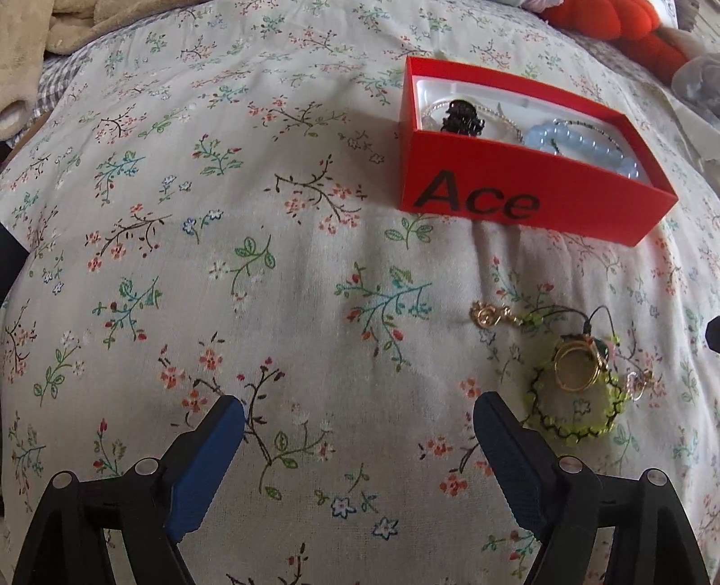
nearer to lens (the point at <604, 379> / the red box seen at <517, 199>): point at <604, 379>
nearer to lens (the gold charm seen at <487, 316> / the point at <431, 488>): point at <431, 488>
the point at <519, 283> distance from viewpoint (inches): 7
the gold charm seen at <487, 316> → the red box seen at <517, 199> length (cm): 7
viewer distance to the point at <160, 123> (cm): 21
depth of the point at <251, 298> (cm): 15
